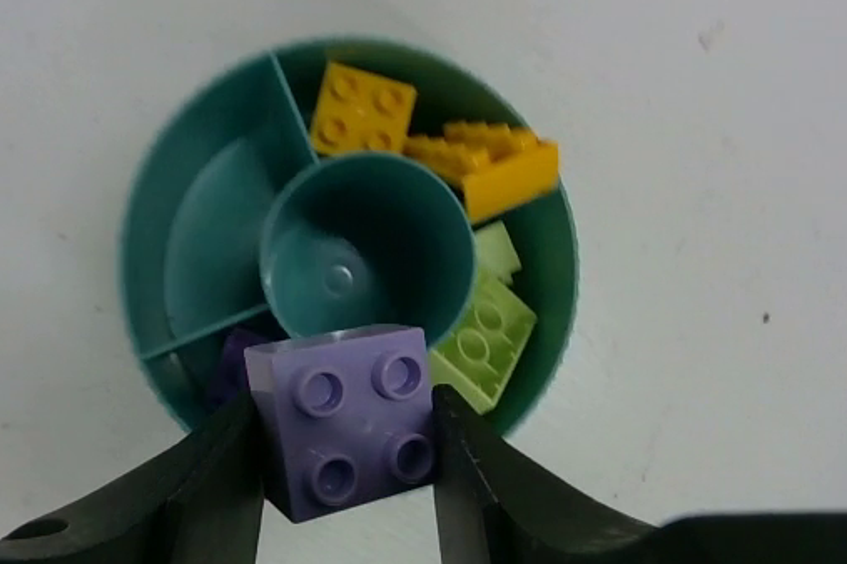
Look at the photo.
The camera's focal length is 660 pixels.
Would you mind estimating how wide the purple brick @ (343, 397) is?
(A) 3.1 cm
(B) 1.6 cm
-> A
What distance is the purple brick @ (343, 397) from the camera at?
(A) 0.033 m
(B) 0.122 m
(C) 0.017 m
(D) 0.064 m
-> B
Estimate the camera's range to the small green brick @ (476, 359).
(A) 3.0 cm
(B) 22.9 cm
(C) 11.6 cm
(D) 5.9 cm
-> B
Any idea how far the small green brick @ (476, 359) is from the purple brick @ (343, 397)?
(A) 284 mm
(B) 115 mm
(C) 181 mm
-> B
